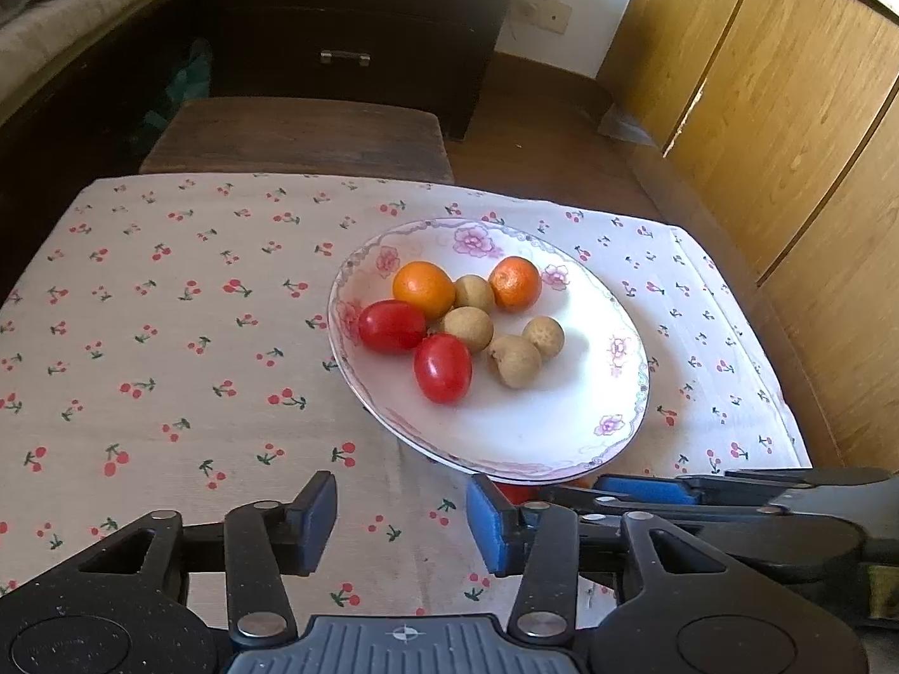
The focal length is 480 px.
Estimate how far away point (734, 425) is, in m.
0.28
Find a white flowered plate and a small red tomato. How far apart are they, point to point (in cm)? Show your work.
White flowered plate: at (552, 431), depth ≈ 24.8 cm
Small red tomato: at (390, 327), depth ≈ 24.1 cm
Difference across the image ≈ 10.3 cm
Depth difference = 24.8 - 24.1 = 0.7 cm
Total distance = √(difference across the image² + depth difference²) = √(10.3² + 0.7²) = 10.3 cm
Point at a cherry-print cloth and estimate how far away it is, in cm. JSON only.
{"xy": [157, 362], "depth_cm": 23.4}
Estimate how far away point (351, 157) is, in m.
0.38
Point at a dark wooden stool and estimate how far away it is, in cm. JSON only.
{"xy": [295, 136], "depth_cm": 39.2}
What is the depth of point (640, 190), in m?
1.01
